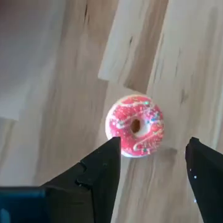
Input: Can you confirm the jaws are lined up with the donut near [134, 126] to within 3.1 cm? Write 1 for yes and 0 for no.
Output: 1
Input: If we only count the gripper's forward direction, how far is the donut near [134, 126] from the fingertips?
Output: 0.04 m or so.
